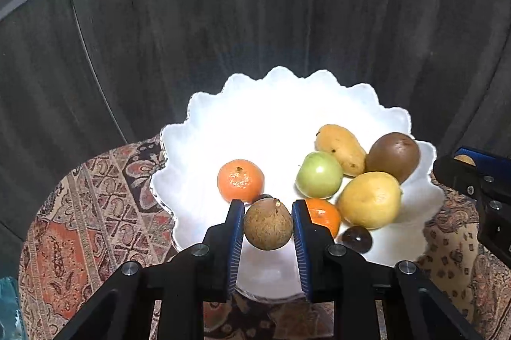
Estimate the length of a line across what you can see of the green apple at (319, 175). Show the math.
Physical size ≈ 4.3 cm
Endpoints: (300, 167), (340, 185)
Size in the image = √((340 − 300)² + (185 − 167)²) = 44 px
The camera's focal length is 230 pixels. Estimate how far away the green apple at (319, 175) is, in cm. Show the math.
Depth = focal length × physical size ÷ size in the image = 230 × 4.3 ÷ 44 = 22.5 cm
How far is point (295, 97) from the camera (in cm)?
30.9
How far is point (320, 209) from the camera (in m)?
0.192
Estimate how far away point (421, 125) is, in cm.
35.4
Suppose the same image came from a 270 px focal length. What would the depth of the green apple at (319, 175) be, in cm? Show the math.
Depth = focal length × physical size ÷ size in the image = 270 × 4.3 ÷ 44 = 26.4 cm
